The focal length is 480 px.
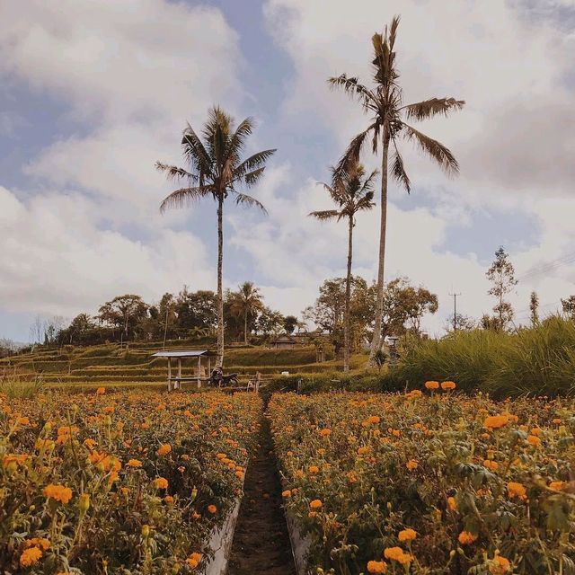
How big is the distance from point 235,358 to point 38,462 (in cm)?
4904

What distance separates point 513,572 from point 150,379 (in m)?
36.2

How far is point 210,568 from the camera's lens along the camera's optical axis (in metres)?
3.18

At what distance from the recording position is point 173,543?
2.47 metres

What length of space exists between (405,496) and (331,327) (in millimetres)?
61732

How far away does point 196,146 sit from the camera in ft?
77.9

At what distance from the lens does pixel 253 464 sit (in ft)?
25.9

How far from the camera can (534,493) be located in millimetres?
1841

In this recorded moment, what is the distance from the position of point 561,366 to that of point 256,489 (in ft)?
15.7

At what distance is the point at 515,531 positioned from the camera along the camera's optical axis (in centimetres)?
188

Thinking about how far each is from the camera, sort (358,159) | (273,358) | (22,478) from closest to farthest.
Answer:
(22,478), (358,159), (273,358)

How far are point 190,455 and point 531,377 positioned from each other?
5833 mm

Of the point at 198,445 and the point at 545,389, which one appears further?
the point at 545,389

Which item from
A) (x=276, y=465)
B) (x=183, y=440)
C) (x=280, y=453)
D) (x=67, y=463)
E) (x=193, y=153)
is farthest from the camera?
(x=193, y=153)

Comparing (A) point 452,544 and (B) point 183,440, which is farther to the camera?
(B) point 183,440

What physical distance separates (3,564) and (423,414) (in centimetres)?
393

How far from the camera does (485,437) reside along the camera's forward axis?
124 inches

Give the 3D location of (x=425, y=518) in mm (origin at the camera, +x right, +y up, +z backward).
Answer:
(683, -1145, -2355)

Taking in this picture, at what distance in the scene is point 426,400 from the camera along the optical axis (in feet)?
22.1

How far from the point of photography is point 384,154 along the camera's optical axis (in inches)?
723

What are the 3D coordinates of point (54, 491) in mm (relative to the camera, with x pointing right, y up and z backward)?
(-837, -734, -1708)

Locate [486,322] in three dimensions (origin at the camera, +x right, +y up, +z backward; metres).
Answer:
(4.93, -0.86, -11.79)

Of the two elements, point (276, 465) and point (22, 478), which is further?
point (276, 465)
